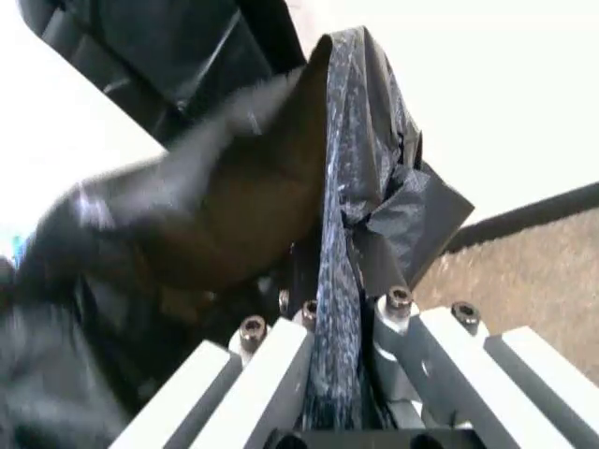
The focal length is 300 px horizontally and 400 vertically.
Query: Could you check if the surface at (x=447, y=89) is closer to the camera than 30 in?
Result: Yes
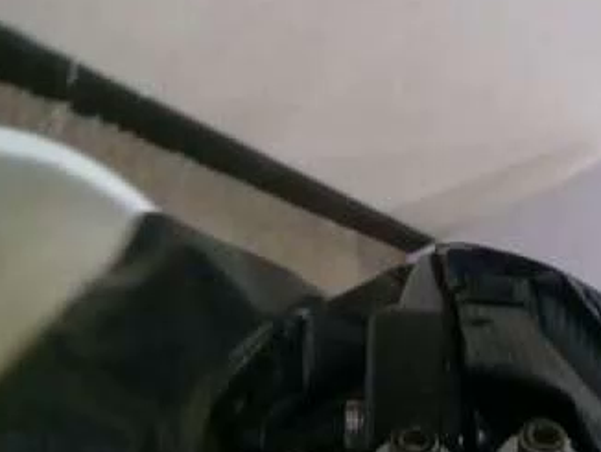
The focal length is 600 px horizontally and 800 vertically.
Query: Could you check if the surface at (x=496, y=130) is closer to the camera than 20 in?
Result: No
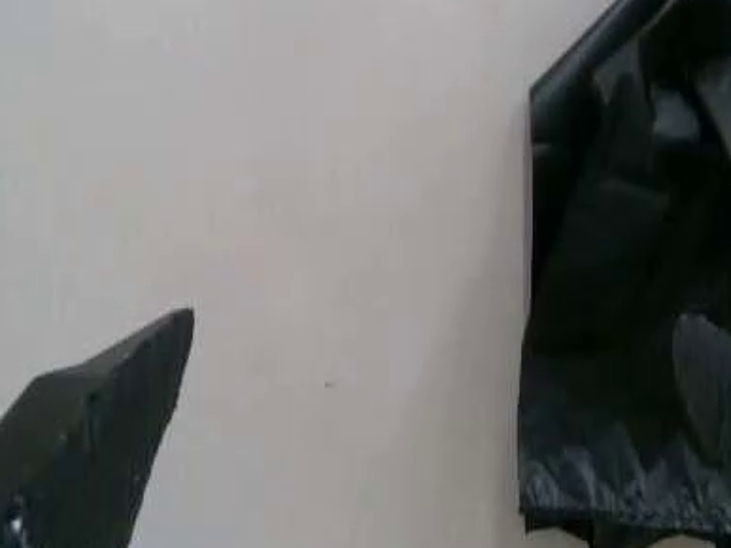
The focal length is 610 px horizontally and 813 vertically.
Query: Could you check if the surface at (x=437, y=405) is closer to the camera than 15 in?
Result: No
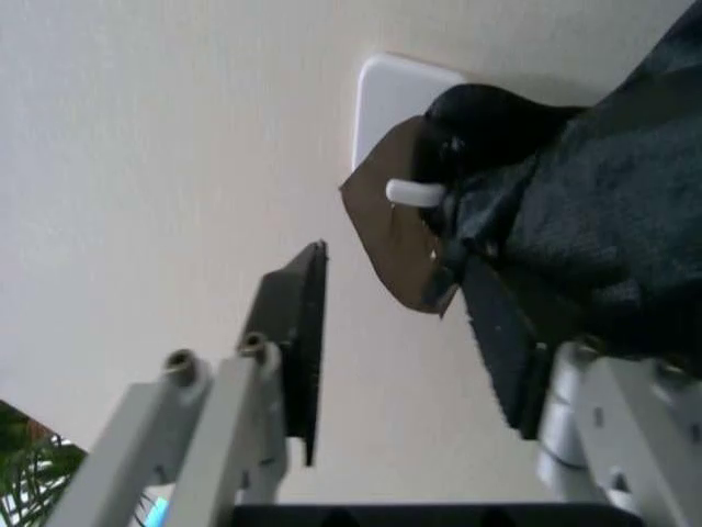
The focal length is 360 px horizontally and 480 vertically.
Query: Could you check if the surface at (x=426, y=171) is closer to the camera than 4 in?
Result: No
